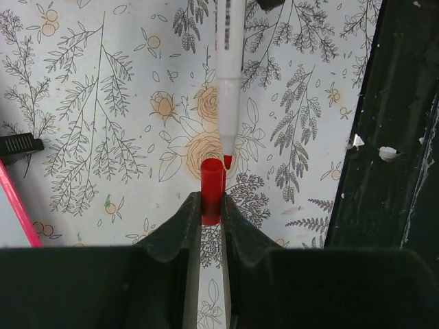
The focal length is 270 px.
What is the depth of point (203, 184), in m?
0.134
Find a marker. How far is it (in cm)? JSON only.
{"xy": [230, 82], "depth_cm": 9.3}
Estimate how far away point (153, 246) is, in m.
0.078
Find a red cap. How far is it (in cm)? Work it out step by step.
Pixel: (212, 188)
Edge pixels: (201, 191), (223, 191)
Size in pixels = 223 - 201 = 22 px
Physical size ≈ 1.1 cm
Depth = focal length * physical size / size in pixels = 270 * 1.1 / 22 = 13.5 cm
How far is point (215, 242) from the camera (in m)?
0.218
